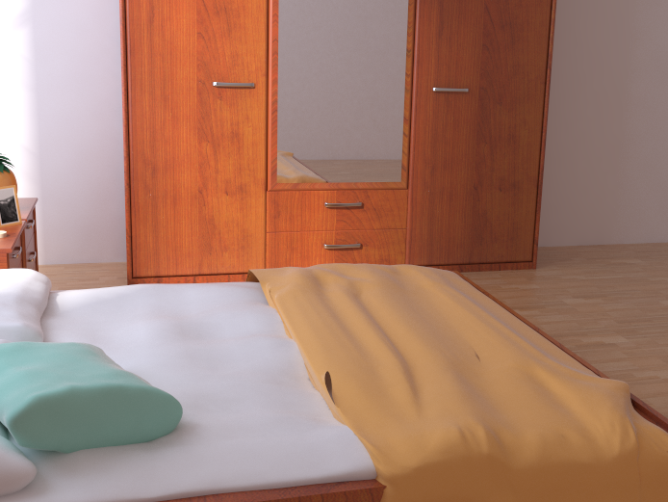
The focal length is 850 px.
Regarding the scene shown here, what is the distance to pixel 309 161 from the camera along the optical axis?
394 cm

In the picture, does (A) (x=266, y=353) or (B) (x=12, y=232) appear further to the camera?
(B) (x=12, y=232)

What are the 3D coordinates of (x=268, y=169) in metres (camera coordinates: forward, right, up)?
(3.92, -0.30, 0.37)

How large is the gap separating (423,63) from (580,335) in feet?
4.83

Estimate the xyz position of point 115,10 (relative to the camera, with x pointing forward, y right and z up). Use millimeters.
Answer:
(4035, -1016, 1121)

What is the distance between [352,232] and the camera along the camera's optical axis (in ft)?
13.4

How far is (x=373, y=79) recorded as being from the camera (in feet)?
12.9

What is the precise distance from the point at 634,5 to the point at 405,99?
5.35 feet

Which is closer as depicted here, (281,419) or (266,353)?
(281,419)

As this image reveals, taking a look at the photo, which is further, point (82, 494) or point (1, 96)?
point (1, 96)

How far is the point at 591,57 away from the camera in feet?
15.2

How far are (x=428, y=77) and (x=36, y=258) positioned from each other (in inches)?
75.2

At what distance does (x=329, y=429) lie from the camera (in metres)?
1.80

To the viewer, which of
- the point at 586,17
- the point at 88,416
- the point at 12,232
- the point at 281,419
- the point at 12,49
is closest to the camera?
the point at 88,416

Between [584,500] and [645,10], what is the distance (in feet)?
12.1

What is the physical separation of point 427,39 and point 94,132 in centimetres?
164

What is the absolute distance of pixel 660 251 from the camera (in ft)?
15.8

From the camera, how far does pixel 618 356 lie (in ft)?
10.3

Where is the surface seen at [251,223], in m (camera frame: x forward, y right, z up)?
(3.95, -0.38, 0.13)

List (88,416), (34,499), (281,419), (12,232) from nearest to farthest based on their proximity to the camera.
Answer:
(34,499) < (88,416) < (281,419) < (12,232)

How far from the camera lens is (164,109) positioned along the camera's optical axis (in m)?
3.74

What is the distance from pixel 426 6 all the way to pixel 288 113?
2.66ft

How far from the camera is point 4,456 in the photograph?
155 centimetres
